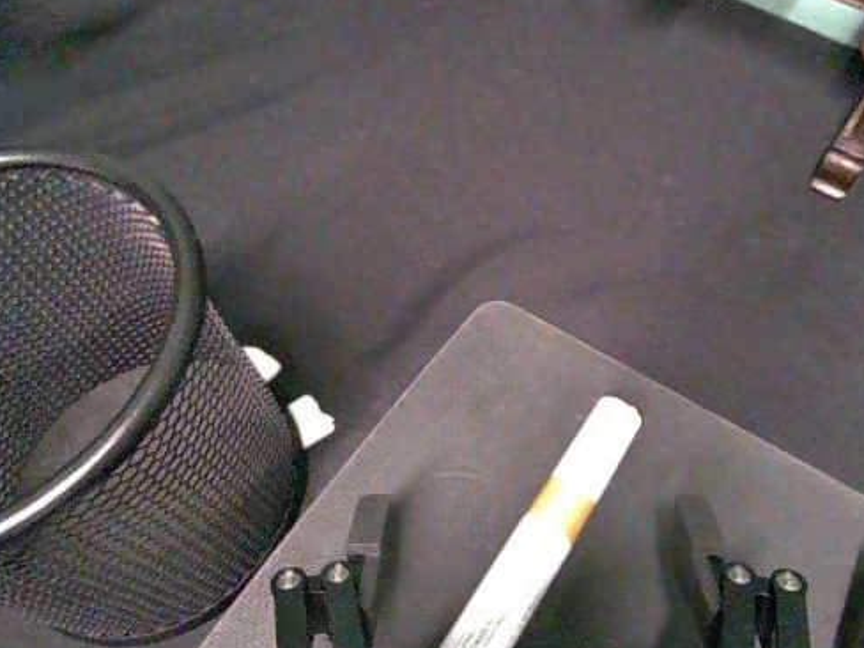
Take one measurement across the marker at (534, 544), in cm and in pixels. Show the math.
Physical size ~ 1.5 cm
Edge pixels: (514, 531), (561, 562)
Apparent size = sqrt((561 - 514)**2 + (562 - 531)**2) = 56 px
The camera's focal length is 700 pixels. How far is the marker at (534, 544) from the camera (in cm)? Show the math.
Depth = focal length * physical size / apparent size = 700 * 1.5 / 56 = 18.8 cm
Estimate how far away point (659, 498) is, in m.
0.20
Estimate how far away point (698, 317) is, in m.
0.24
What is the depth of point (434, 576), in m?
0.19
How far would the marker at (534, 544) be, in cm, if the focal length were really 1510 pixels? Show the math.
Depth = focal length * physical size / apparent size = 1510 * 1.5 / 56 = 40.4 cm
